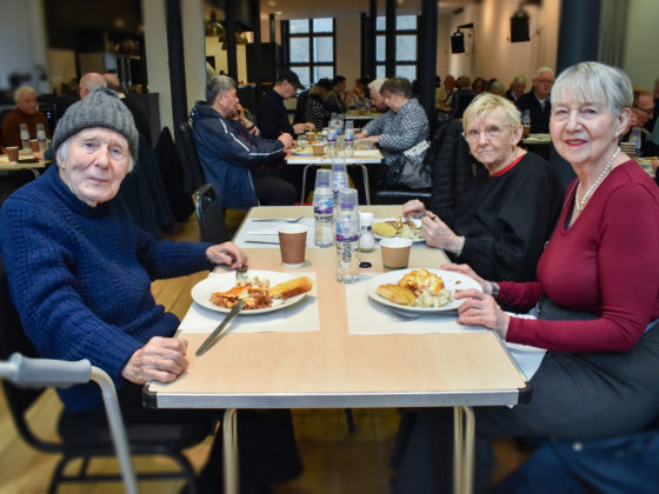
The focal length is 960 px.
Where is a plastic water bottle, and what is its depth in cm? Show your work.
Position in the image: (347, 238)
Edges: (347, 188), (347, 282)
Span in pixels = 282 - 188 = 94 px
True span: about 22.7 cm
Depth = focal length * true span / span in pixels = 960 * 22.7 / 94 = 231.8 cm
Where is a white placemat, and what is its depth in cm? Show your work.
Position in the image: (259, 321)
Edges: (179, 326), (317, 312)
Span in pixels = sqrt((317 - 179)^2 + (326 - 312)^2) = 139 px
True span: about 30.1 cm
Depth = focal length * true span / span in pixels = 960 * 30.1 / 139 = 207.9 cm
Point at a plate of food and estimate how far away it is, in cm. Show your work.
Position in the image: (251, 292)
Edges: (192, 294), (312, 287)
Span in pixels = sqrt((312 - 192)^2 + (294 - 287)^2) = 120 px
True span: about 27.2 cm
Depth = focal length * true span / span in pixels = 960 * 27.2 / 120 = 217.6 cm
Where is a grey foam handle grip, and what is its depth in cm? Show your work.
Position in the image: (50, 372)
Edges: (15, 371), (91, 373)
Span in pixels = sqrt((91 - 15)^2 + (373 - 371)^2) = 76 px
True span: about 11.2 cm
Depth = focal length * true span / span in pixels = 960 * 11.2 / 76 = 141.5 cm
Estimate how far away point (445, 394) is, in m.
1.765
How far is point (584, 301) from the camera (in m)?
2.109
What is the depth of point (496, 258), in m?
2.721
